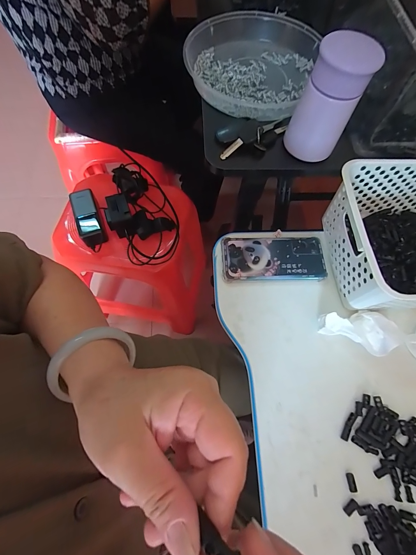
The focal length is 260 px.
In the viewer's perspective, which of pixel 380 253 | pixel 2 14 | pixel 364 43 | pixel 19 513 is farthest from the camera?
pixel 2 14

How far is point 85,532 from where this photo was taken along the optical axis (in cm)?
20.3

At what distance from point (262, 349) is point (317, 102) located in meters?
0.332

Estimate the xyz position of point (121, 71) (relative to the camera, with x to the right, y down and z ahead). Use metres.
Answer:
(-0.206, -0.492, 0.631)

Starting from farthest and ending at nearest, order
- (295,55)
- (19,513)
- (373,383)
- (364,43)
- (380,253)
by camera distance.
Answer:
(295,55) > (380,253) > (373,383) > (364,43) > (19,513)

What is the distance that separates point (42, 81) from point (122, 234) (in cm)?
40.1

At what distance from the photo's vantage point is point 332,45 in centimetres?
29.7

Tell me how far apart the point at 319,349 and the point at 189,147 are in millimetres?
647

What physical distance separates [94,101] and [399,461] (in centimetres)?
89.5

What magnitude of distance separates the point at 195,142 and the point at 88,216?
0.375 metres

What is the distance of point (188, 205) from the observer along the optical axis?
74.1 centimetres

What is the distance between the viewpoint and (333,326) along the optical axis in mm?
383

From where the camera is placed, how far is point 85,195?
634 mm

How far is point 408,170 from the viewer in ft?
1.330

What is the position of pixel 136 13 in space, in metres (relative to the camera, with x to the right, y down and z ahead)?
(-0.129, -0.480, 0.480)

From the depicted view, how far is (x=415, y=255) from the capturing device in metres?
0.434

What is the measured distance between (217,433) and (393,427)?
0.347 m

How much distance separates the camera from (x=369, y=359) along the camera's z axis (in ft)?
1.264

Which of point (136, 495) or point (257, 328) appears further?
point (257, 328)

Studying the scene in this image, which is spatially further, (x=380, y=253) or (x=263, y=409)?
(x=380, y=253)

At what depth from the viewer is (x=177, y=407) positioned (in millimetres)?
139

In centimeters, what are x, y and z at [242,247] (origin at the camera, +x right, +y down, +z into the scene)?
(5.6, -4.9, 43.4)

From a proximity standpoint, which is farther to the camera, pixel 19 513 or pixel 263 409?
pixel 263 409
